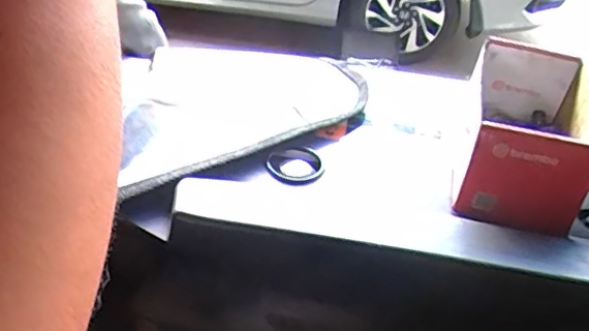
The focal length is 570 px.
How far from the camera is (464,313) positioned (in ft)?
1.274

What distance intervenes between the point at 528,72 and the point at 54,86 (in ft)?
1.538

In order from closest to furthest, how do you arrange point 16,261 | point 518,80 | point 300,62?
point 16,261 → point 518,80 → point 300,62

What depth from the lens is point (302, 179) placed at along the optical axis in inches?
19.26

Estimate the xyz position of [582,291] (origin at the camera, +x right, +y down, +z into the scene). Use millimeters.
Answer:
(183, 80, 366)

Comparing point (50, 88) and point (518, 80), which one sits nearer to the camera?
point (50, 88)

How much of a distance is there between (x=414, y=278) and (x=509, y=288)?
0.199ft

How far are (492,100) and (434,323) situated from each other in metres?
0.266

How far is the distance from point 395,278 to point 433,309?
0.035m

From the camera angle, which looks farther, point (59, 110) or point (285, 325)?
point (285, 325)

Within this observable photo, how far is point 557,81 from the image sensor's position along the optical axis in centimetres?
51.8

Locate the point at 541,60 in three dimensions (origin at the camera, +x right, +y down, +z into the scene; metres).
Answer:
(0.226, -0.096, 0.526)

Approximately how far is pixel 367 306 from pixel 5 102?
315mm

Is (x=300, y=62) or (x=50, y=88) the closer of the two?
(x=50, y=88)

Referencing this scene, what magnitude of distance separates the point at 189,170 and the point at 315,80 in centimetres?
28.1

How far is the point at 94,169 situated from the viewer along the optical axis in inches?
7.25

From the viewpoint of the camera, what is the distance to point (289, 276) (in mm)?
428

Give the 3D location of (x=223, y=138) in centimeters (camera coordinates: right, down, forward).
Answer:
(-10.4, -4.0, 84.5)

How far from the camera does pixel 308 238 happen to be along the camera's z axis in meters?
0.400

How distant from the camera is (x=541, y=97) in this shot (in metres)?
0.536

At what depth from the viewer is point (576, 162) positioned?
40.1cm

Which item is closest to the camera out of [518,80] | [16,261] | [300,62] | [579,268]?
[16,261]

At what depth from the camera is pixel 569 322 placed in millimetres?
363
